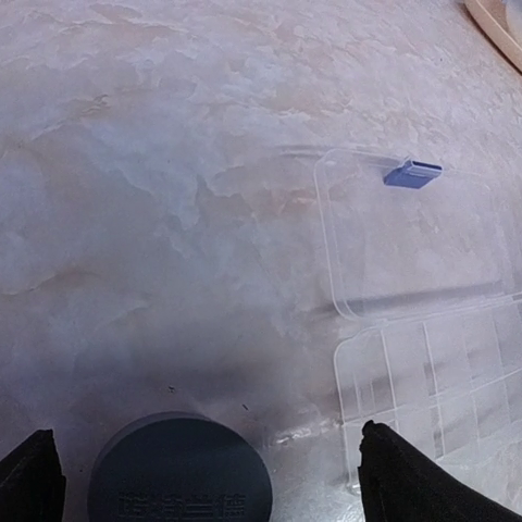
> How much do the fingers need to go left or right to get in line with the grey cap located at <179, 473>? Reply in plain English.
0.008 m to the left or so.
